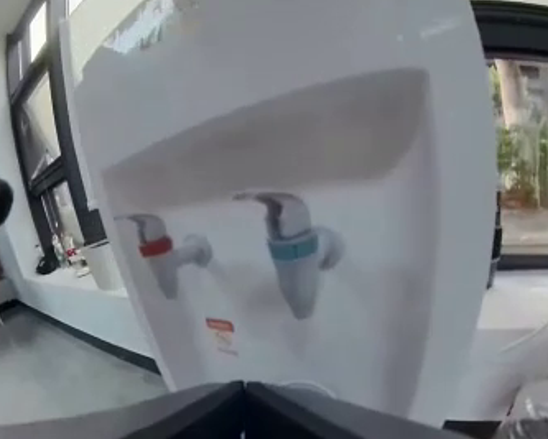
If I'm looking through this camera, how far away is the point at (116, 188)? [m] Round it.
I'd say 0.20 m.

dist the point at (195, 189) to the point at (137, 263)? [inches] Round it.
They're about 5 in apart.

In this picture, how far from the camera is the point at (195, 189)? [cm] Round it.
Approximately 17 cm.

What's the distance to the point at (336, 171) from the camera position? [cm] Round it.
13 cm.

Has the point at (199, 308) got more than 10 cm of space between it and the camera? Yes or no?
yes

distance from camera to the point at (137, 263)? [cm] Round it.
Its depth is about 22 cm.

